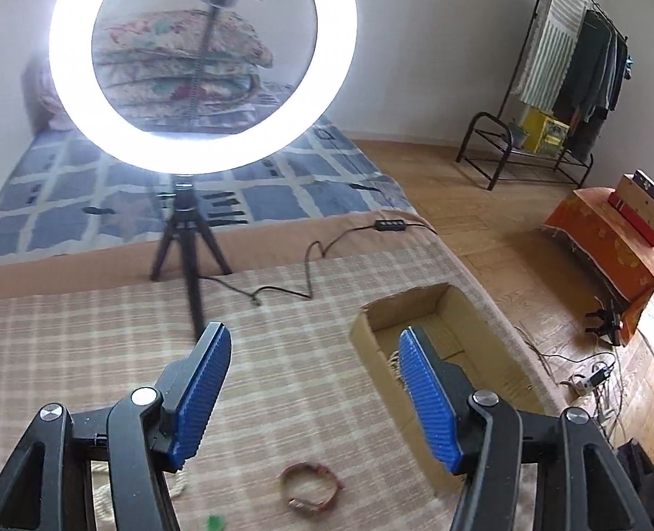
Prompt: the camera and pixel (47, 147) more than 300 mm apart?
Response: yep

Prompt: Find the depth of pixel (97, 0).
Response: 142 mm

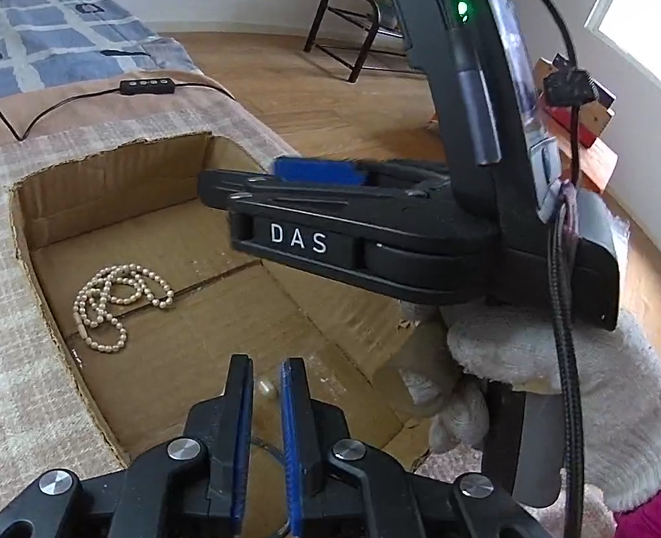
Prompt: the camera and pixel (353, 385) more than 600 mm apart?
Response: nope

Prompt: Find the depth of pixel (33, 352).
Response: 195 mm

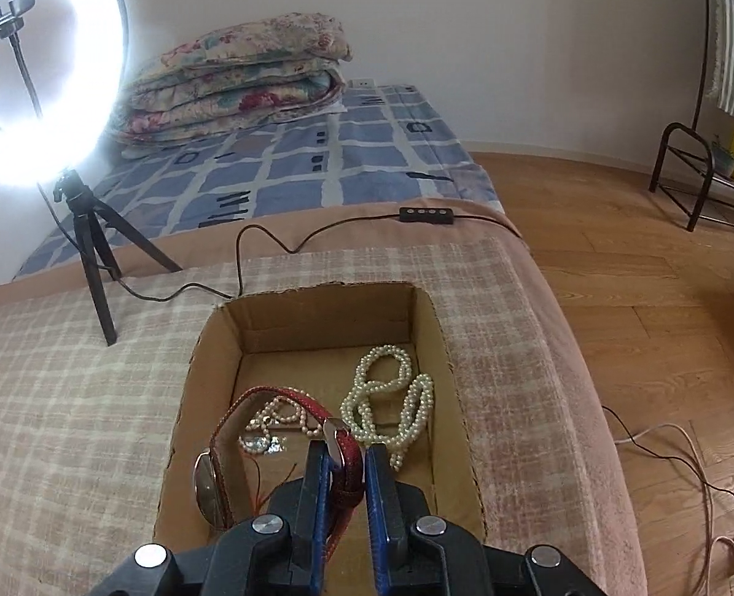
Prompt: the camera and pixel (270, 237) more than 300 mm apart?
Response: yep

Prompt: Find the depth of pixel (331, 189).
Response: 605 mm

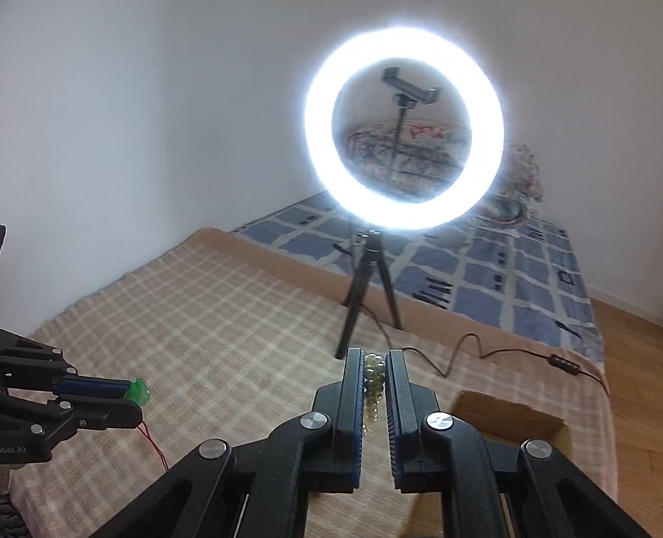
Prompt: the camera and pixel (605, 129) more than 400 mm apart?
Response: yep

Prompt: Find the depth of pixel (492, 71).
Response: 1190 mm

